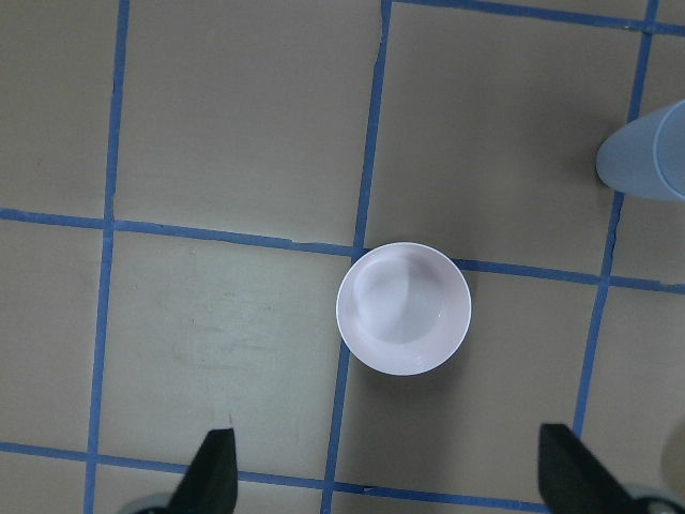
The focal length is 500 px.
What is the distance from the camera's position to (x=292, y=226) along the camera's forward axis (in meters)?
0.483

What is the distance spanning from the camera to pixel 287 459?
510 millimetres

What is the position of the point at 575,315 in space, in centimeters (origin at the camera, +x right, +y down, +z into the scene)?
(22.0, 5.8, 49.2)

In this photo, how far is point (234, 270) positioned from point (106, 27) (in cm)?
25.3

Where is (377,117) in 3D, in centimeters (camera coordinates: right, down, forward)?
(2.4, -13.1, 47.0)

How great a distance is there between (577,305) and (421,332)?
6.14 inches

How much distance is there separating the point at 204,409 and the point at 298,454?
105mm

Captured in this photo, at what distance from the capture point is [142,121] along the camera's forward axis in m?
0.470

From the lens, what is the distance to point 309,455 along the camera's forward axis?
51.0 centimetres

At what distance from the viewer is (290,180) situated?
0.477 metres

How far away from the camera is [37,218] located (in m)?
0.482

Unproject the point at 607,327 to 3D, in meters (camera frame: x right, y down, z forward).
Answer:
(0.253, 0.070, 0.493)

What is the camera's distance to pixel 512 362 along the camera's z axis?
49.7 centimetres

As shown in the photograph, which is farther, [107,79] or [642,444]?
[642,444]

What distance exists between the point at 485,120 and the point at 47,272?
0.448m

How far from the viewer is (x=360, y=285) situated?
1.587ft

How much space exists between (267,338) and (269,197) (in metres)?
0.139

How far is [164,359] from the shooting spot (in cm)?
49.8

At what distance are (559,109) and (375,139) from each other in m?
0.175

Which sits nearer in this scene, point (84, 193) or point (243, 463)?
point (84, 193)
